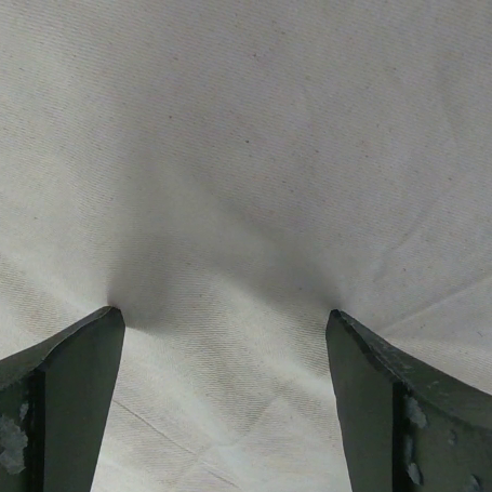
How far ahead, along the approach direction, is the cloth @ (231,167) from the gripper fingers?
16 millimetres in the pointing direction.
